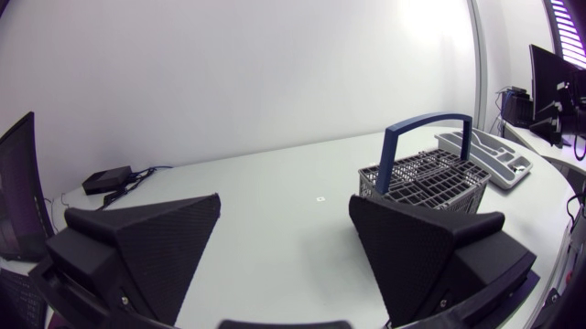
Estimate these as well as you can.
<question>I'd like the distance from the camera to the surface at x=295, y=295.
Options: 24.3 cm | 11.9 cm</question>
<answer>24.3 cm</answer>
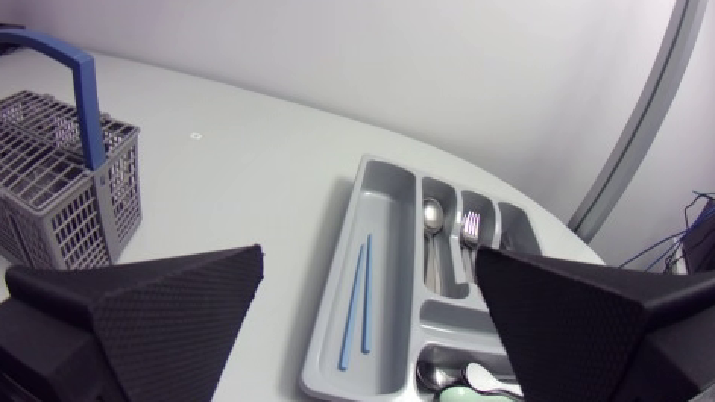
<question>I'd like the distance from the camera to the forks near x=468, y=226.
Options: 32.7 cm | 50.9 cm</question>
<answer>50.9 cm</answer>
